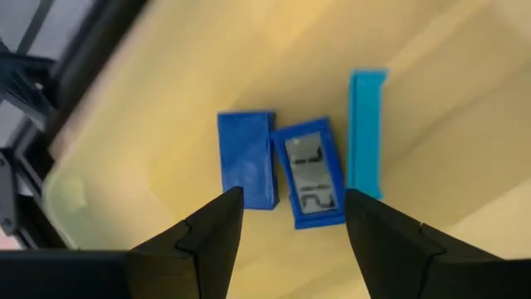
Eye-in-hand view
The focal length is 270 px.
So is the teal block at pixel x=366, y=133 left of the fingers, or right of them?
(A) right
(B) left
(A)
Given the gripper's current pointing direction, how far ahead of the fingertips is the teal block at pixel x=366, y=133?
(A) 0.026 meters
(B) 0.041 meters
(A)
In the wrist-mounted camera's picture, how far above or below the tool's aim does the teal block at pixel x=366, y=133 appear?
(A) 0.021 meters down
(B) 0.021 meters up
(B)
How far is it, along the gripper's heading, from the fingertips to the dark blue block at pixel x=246, y=159?
(A) 0.015 meters
(B) 0.030 meters
(C) 0.110 meters
(D) 0.057 meters
(D)
how far left-right is the dark blue block at pixel x=246, y=159 relative to the hand
(A) 0.023 meters right
(B) 0.023 meters left
(B)
